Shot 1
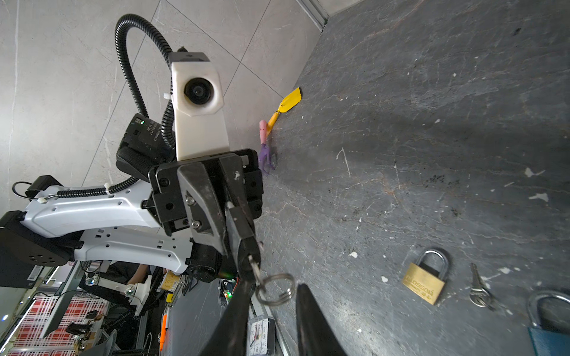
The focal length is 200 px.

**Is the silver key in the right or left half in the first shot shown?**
Right

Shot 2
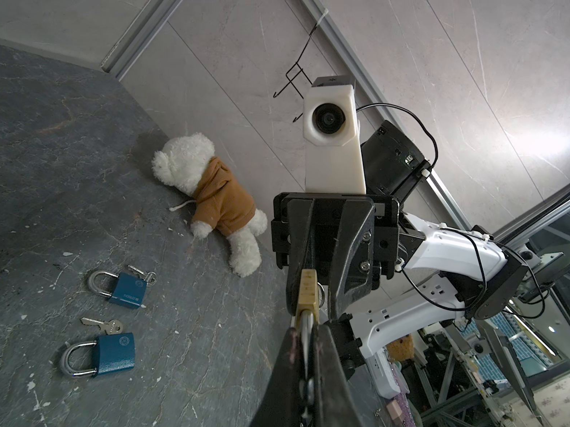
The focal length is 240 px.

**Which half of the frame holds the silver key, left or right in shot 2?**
Left

